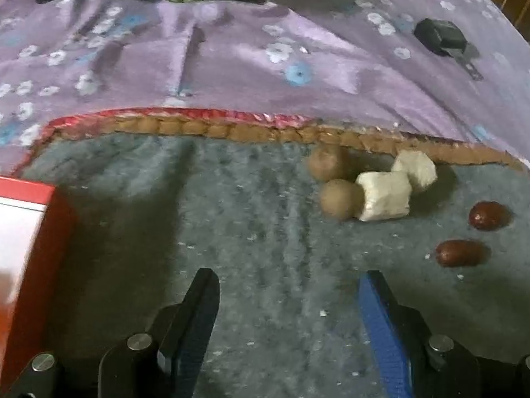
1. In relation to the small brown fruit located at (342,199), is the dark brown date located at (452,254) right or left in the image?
right
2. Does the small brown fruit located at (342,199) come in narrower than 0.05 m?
yes
